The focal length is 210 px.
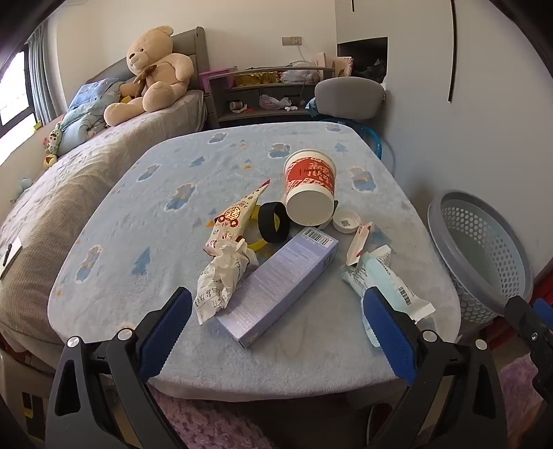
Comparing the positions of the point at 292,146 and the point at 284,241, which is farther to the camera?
the point at 292,146

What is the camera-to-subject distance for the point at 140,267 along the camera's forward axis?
262 mm

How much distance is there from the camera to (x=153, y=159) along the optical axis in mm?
526

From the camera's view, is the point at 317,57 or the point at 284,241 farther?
the point at 317,57

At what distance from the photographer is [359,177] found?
0.376 m

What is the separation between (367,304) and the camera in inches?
4.18

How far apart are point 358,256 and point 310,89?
1.597 m

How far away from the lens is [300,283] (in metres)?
0.202

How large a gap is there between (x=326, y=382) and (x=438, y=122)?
2.625ft

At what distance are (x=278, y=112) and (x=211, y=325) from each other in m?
1.334

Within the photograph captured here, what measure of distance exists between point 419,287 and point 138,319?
347 millimetres

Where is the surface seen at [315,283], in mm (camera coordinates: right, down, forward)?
(42, 53, 233)

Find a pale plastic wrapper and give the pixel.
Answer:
(387, 280)

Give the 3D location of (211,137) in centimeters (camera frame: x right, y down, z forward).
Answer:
(-20.5, -30.3, 58.3)

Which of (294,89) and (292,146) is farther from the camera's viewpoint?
(294,89)

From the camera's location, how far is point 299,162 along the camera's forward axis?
0.246m

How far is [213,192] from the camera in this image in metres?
0.368

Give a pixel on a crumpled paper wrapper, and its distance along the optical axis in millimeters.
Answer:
[221, 276], 176 millimeters

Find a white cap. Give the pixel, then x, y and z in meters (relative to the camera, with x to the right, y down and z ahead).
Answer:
(346,221), at (0.099, -0.021, 0.294)

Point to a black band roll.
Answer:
(273, 221)

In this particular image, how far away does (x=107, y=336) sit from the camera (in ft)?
0.605

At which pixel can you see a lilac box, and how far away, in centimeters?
(280, 283), 20.0 centimeters

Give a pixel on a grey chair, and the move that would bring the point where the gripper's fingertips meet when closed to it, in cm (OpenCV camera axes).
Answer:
[349, 97], offset (33.5, -68.2, 66.8)
